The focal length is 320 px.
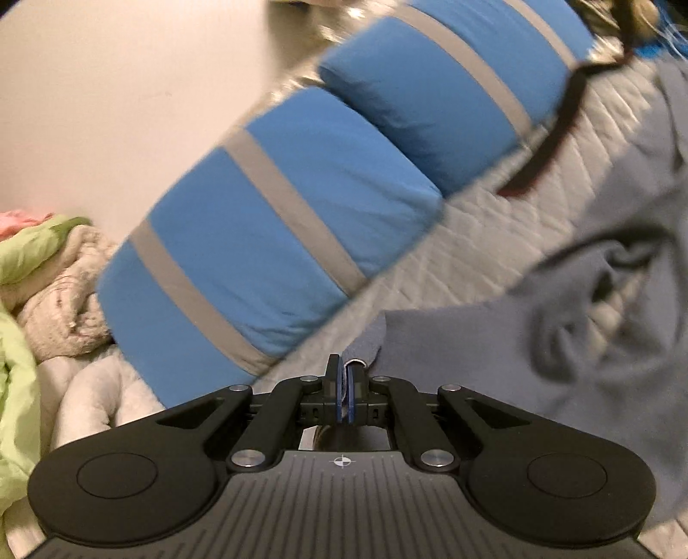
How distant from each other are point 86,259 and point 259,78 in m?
0.605

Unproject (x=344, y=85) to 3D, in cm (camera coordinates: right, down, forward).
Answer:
(0.6, -33.3, 44.7)

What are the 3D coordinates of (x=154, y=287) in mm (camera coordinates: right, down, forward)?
(-298, -1, 444)

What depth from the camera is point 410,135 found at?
17.79 inches

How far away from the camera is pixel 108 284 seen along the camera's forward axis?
45.3cm

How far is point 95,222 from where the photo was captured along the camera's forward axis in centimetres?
72.2

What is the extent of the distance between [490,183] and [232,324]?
45.5cm

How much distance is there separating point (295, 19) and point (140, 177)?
59.4cm

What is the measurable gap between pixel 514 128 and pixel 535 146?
0.163ft

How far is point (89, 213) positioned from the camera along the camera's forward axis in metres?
0.706

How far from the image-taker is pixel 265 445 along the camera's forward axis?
63mm

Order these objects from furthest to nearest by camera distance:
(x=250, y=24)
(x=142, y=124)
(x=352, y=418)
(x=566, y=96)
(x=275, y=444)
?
(x=142, y=124)
(x=250, y=24)
(x=566, y=96)
(x=352, y=418)
(x=275, y=444)

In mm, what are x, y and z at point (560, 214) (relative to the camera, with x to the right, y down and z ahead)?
(270, -90, 316)

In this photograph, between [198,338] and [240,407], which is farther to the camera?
[198,338]

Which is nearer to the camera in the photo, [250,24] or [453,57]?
[453,57]

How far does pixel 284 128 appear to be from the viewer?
0.446 m

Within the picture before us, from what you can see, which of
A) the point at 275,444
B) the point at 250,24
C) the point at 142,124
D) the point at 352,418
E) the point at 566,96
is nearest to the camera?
the point at 275,444

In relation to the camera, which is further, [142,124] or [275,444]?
[142,124]

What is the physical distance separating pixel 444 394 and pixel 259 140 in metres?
0.467

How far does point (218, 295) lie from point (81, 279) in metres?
0.345

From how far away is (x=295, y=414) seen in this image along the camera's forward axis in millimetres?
86

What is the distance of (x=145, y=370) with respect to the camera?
452mm

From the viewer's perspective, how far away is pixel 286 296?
18.49 inches
